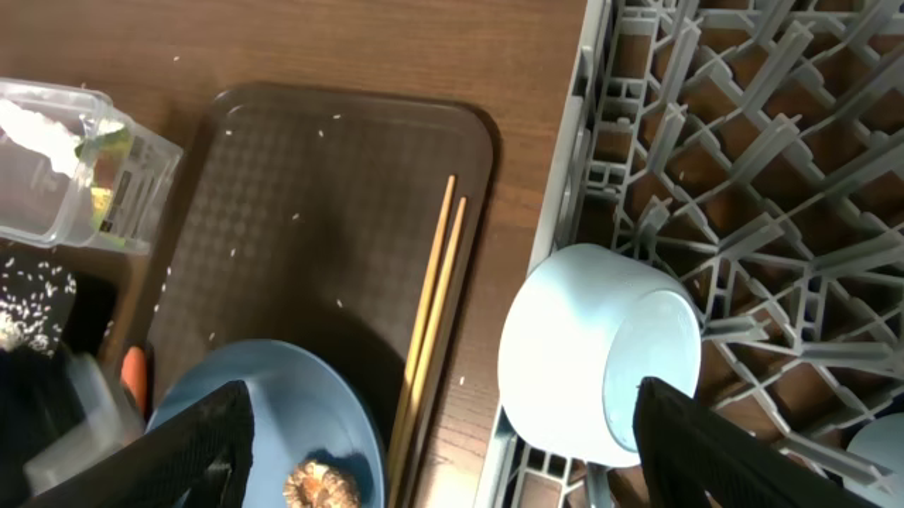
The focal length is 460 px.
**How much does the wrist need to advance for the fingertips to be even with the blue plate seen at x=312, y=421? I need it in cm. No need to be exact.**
~20 cm

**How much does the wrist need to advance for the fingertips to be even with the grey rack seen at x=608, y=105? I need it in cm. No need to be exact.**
~28 cm

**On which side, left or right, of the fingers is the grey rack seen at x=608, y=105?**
Right

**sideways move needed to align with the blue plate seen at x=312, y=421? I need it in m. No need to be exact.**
0.11 m left

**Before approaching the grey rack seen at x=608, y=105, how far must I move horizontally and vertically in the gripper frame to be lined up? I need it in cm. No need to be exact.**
12 cm right, 3 cm up

